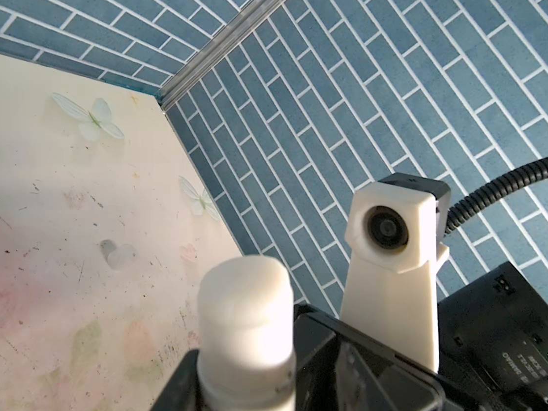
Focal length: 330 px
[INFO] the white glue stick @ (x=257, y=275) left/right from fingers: left 0.2 cm
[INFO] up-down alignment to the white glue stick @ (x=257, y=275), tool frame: up 3.4 cm
